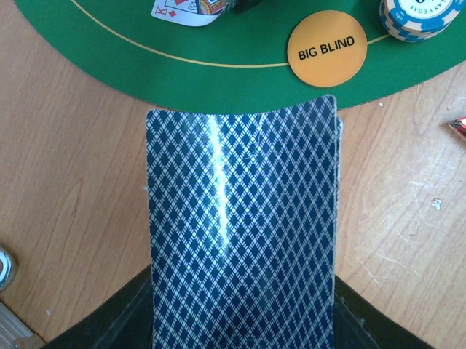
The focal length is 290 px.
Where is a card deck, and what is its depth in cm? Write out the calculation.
Location: (242, 225)
Endpoints: (149, 222), (336, 222)
Span in the image = 336 − 149 = 187 px
True span ≈ 4.8 cm
Depth = focal length × true span ÷ span in the image = 290 × 4.8 ÷ 187 = 7.4 cm
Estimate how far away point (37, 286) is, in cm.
22.4
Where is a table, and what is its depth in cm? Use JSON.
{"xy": [65, 182], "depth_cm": 21.9}
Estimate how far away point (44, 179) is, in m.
0.222
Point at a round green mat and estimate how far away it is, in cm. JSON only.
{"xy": [109, 51], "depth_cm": 20.9}
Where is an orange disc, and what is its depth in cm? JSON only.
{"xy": [325, 48], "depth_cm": 18.0}
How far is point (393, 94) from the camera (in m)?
0.179
